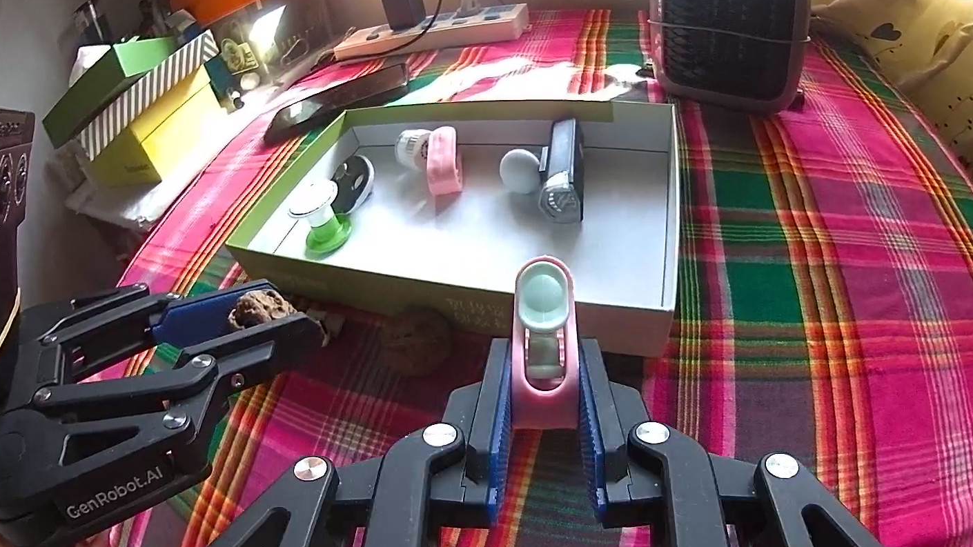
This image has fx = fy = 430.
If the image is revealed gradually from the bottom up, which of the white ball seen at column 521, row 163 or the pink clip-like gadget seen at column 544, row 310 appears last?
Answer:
the white ball
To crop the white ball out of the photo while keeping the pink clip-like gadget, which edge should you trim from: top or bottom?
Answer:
top
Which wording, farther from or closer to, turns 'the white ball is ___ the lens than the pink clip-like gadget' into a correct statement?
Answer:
farther from
